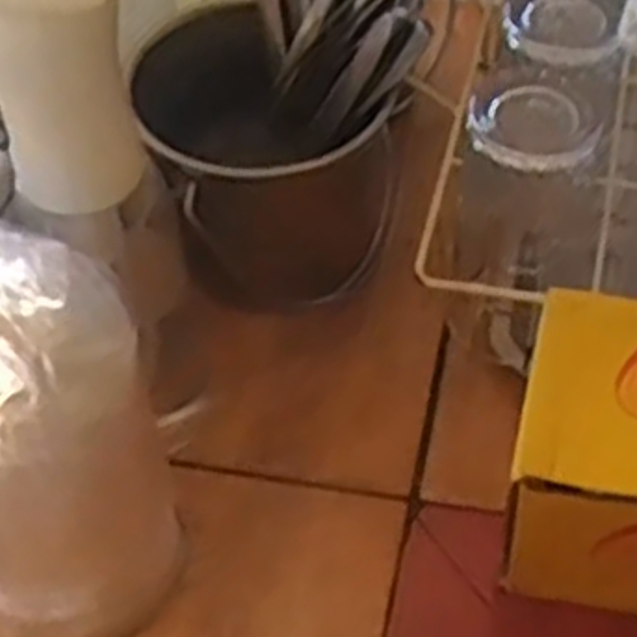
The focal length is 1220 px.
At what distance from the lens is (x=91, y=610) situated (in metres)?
0.54

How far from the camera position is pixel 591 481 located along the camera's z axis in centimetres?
48.8

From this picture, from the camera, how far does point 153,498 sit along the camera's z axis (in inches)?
21.79

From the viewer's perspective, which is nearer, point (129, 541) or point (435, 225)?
point (129, 541)

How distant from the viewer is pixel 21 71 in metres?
0.45

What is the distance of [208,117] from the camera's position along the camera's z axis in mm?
685

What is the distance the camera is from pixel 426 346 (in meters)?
0.68

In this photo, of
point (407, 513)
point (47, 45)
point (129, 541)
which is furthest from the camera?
point (407, 513)

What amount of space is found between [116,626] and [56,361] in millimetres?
190

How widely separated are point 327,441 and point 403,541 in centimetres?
6.7

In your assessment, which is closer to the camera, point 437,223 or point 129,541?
point 129,541

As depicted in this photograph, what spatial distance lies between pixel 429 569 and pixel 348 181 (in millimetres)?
193

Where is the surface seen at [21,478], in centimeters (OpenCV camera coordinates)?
(-10.4, 5.6, 44.9)

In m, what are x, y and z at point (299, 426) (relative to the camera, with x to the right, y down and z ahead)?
(-0.009, 0.055, 0.636)

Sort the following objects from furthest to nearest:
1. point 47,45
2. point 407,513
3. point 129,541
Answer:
point 407,513
point 129,541
point 47,45

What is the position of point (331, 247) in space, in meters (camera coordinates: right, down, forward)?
(0.007, -0.036, 0.628)

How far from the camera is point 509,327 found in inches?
25.04

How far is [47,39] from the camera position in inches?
16.97

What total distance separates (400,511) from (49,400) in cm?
23.6

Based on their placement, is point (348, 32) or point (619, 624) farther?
point (348, 32)

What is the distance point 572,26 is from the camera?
60.2cm

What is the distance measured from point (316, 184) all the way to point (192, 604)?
20.7 cm

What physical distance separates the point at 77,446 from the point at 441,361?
10.34 inches
